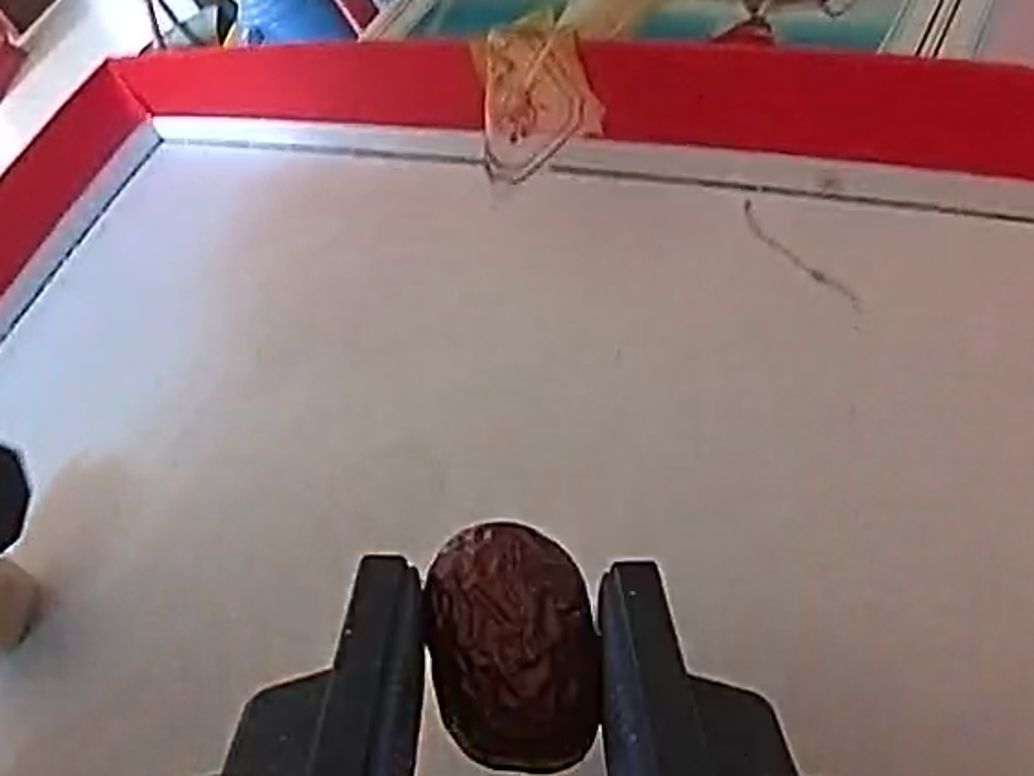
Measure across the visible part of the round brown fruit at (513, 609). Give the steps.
Actual span ≈ 2.5 cm
Opposite edges: (513, 523), (513, 769)
Apparent span = 769 − 523 = 246 px
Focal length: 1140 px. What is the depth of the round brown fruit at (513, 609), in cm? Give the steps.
Depth = focal length × actual span ÷ apparent span = 1140 × 2.5 ÷ 246 = 11.6 cm
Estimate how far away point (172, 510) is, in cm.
18.8
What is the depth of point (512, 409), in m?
0.173
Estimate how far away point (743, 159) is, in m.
0.182
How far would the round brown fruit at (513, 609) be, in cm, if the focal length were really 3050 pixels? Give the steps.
Depth = focal length × actual span ÷ apparent span = 3050 × 2.5 ÷ 246 = 31.0 cm
